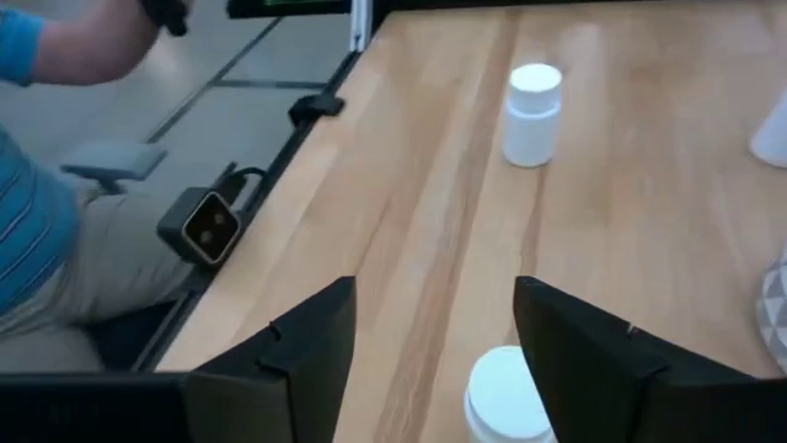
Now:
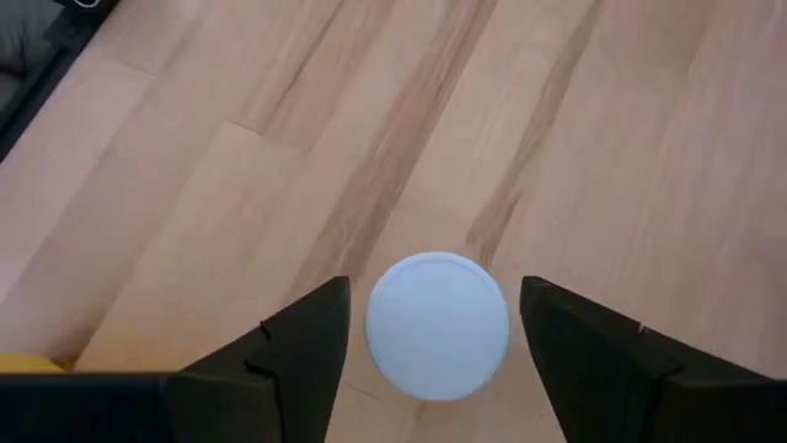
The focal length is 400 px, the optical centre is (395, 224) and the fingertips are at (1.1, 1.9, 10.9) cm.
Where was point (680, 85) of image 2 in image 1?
[607, 234]
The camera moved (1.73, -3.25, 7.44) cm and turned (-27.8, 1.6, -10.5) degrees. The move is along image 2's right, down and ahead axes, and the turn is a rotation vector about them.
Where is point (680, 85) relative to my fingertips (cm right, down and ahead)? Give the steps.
Same point in image 1: (607, 234)
Lens distortion: small
Corrected for the turn = (607, 234) rotated by (27.8, -1.6, 10.5) degrees = (624, 72)
Parallax in x = 624 − 680 = -56 px
Pixels from centre = 624 − 395 = 229 px
Depth = (focal length × move right − pixels from centre × move ahead) / parallax = (400 × 1.73 − 229 × 7.44) / (-56) = (692 − 1703.76) / (-56) = -1011.76 / (-56) = 18.1 cm
Right of the camera ≈ 13.1 cm
Down from the camera ≈ -6.3 cm
Offset = (right, down, depth) − fingertips = (13.1, -6.3, 18.1) − (1.1, 1.9, 10.9) = (12.0, -8.2, 7.2) cm
Between the fingers? no
